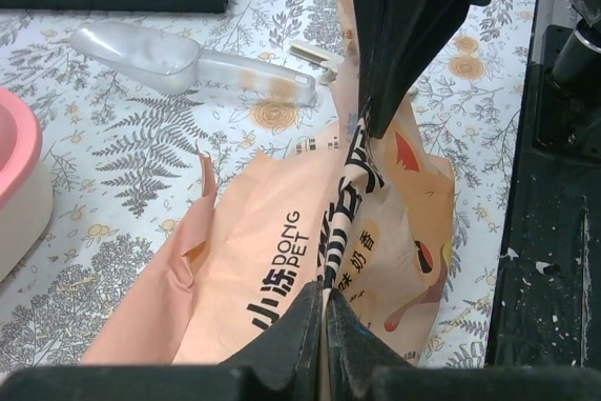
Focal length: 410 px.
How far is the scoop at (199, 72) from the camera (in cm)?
37.5
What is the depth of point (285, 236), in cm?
17.9
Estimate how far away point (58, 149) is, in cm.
37.8
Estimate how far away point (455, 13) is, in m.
0.203
